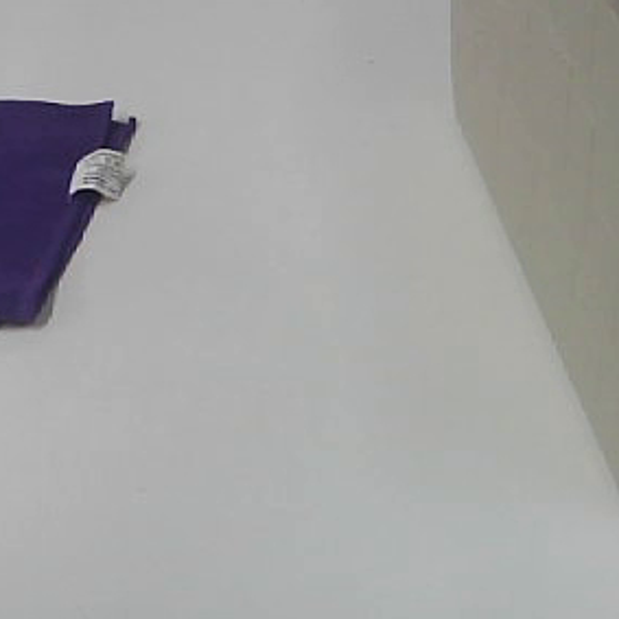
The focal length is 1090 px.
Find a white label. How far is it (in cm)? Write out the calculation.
Pixel: (99, 171)
Edge pixels: (75, 169), (129, 177)
Apparent size = √((129 - 75)² + (177 - 169)²) = 55 px
Actual size ≈ 2.8 cm
Distance = focal length · actual size / apparent size = 1090 · 2.8 / 55 = 55.5 cm
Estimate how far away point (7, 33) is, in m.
0.671
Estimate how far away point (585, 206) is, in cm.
40.4
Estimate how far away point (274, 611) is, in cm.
41.2
